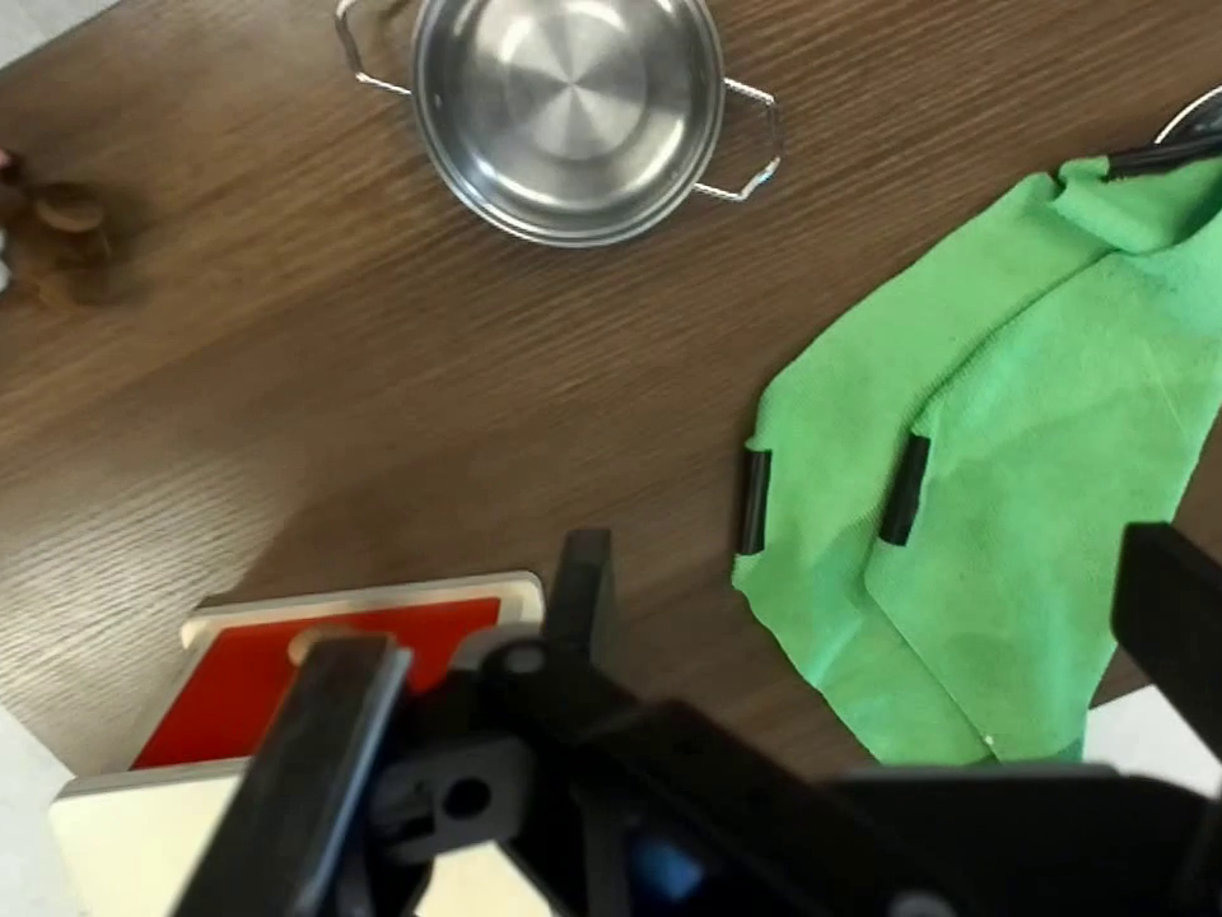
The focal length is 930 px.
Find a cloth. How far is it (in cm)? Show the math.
Pixel: (1043, 352)
Opposite edges: (852, 730), (1093, 159)
Apparent size = sqrt((1093 - 852)^2 + (730 - 159)^2) = 620 px
Actual size ≈ 27.5 cm
Distance = focal length * actual size / apparent size = 930 * 27.5 / 620 = 41.2 cm
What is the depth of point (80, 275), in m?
0.33
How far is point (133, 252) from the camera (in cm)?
34.2
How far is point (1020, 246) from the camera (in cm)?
36.4
